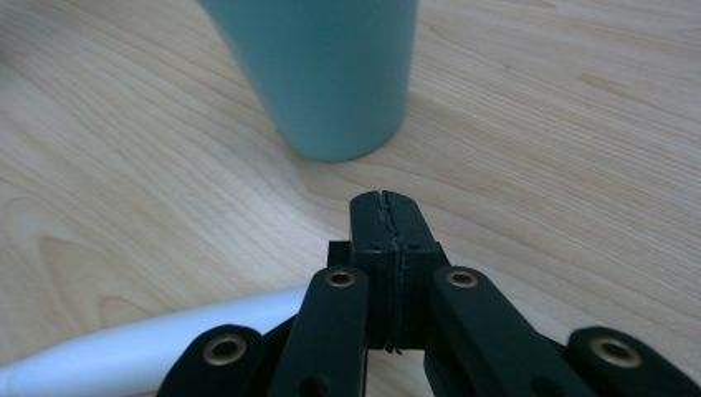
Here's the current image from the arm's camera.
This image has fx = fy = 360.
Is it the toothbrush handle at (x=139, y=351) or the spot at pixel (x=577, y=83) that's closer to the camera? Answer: the toothbrush handle at (x=139, y=351)
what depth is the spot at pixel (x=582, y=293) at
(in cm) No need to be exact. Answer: approx. 13 cm
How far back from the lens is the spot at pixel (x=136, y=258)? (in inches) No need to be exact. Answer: approx. 7 in
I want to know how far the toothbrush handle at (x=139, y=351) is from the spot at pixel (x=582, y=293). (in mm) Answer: approx. 150 mm
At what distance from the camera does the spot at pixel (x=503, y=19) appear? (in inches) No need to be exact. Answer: approx. 9 in
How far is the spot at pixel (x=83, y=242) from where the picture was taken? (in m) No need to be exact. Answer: approx. 0.17 m
